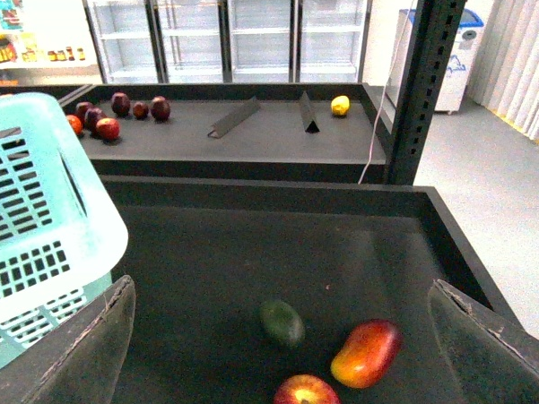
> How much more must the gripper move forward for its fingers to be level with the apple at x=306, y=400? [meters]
0.168 meters
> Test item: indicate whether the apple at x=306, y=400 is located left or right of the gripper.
right
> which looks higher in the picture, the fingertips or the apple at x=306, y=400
the fingertips
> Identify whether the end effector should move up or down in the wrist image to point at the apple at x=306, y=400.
down
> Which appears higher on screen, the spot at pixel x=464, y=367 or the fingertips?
the fingertips
